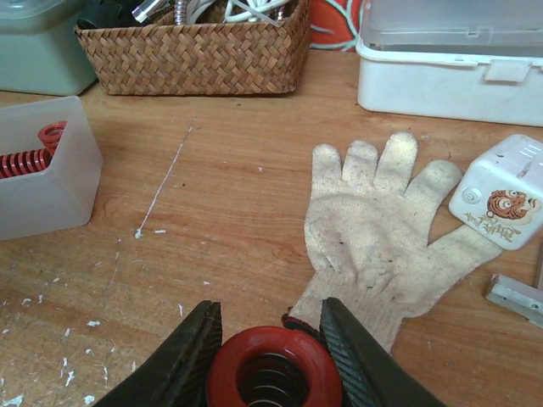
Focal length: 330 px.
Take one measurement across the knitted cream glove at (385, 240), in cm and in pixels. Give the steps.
True size ≈ 14.0 cm
Opposite edges: (305, 229), (496, 256)
Size in the image = √((496 − 305)² + (256 − 229)²) = 193 px
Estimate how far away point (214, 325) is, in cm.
8.4
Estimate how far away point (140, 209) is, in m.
0.30
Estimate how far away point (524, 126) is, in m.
0.34
